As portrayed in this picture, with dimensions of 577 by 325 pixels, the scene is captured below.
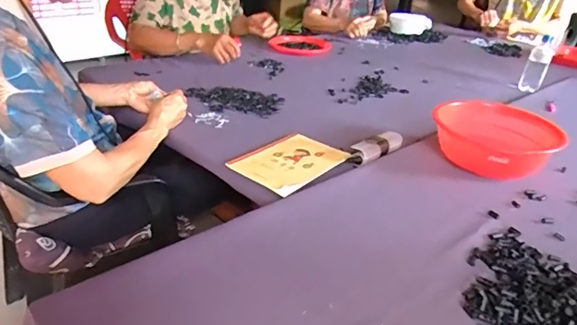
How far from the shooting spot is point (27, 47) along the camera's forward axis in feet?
2.08

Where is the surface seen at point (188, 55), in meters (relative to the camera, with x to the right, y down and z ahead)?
(-0.338, -0.361, 1.503)

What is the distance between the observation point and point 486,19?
224.1cm

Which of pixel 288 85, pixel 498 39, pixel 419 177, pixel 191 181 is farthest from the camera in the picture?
pixel 498 39

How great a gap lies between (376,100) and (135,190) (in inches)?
28.60

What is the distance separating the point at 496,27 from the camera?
224.3 cm

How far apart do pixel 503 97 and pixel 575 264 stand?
865 mm

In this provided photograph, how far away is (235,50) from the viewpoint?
1.46 metres

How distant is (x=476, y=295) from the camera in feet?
1.82

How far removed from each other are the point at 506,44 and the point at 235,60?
1.45 meters

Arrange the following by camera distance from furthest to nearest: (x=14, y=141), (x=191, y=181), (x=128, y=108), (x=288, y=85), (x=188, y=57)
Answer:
(x=188, y=57), (x=288, y=85), (x=128, y=108), (x=191, y=181), (x=14, y=141)

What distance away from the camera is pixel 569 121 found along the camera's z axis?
3.961 ft

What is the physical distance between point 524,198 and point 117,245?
2.596ft

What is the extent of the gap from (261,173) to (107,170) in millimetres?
267

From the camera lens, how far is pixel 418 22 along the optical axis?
7.171ft

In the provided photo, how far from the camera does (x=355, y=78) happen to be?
4.701 feet

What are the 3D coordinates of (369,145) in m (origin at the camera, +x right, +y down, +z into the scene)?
(0.165, -0.035, 0.897)

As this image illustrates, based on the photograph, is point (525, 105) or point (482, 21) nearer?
point (525, 105)

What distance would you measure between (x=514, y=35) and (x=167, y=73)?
176.0cm

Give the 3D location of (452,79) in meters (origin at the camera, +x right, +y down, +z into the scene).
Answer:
(0.570, -0.290, 1.540)

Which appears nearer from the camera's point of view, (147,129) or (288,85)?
(147,129)

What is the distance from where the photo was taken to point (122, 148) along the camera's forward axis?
0.80 metres

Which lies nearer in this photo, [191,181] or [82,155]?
[82,155]
